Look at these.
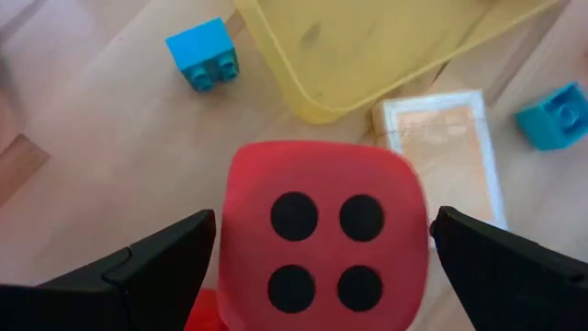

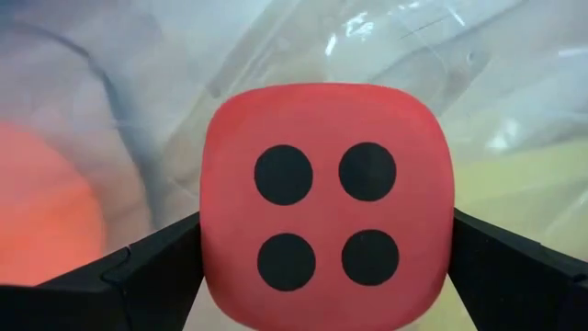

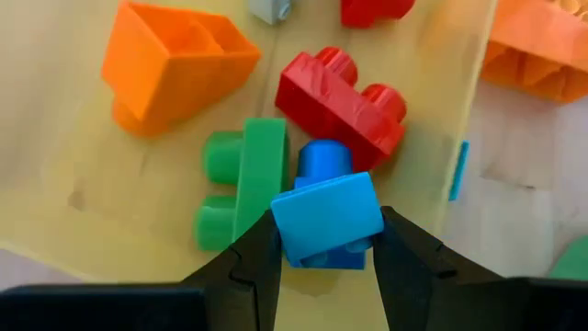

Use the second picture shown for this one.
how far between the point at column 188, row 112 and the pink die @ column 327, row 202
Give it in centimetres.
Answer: ~13.8 centimeters
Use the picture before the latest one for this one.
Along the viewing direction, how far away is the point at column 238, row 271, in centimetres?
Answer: ~8.0 centimeters
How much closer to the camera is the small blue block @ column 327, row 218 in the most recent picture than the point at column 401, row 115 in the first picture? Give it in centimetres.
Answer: 8.9 centimeters
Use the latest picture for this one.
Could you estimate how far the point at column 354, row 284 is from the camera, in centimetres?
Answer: ~15.1 centimeters
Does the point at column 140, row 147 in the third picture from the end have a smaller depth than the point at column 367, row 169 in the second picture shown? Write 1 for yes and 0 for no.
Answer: 0
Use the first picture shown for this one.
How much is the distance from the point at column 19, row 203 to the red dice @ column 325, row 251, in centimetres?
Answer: ~17.8 centimeters
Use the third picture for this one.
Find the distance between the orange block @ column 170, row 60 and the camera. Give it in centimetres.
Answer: ~11.2 centimeters
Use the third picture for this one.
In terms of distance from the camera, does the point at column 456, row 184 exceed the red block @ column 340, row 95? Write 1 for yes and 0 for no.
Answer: 1
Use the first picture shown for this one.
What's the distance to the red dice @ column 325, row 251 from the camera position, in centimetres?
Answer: ~9.4 centimeters
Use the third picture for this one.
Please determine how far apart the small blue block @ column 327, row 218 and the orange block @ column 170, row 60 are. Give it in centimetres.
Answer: ~8.3 centimeters
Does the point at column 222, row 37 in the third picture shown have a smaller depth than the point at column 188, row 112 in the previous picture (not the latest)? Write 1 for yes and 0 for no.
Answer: 1
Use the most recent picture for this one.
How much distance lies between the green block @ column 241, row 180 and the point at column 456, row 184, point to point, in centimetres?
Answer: ~11.7 centimeters
